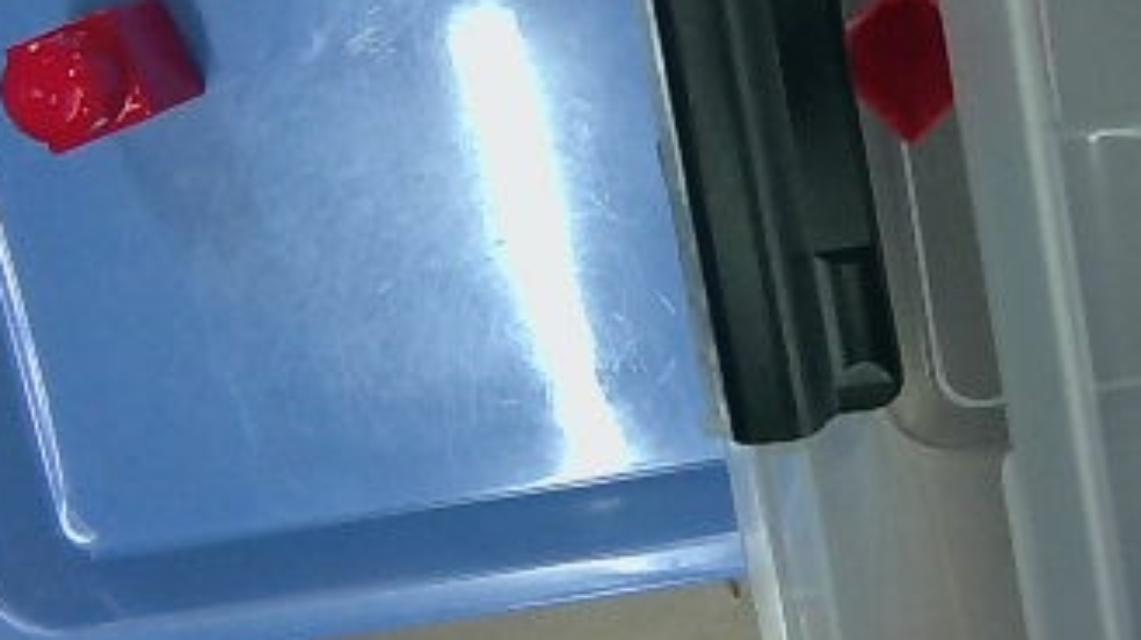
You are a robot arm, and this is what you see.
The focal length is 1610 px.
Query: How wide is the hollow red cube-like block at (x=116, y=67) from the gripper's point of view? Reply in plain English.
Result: To fit around the hollow red cube-like block at (x=116, y=67), the fingers should spread 1.2 inches.
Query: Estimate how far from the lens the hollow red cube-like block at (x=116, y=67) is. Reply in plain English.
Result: The distance from the camera to the hollow red cube-like block at (x=116, y=67) is 16.6 inches.
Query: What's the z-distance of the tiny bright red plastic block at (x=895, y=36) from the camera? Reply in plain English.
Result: The estimated depth of the tiny bright red plastic block at (x=895, y=36) from the camera is 15.5 inches.
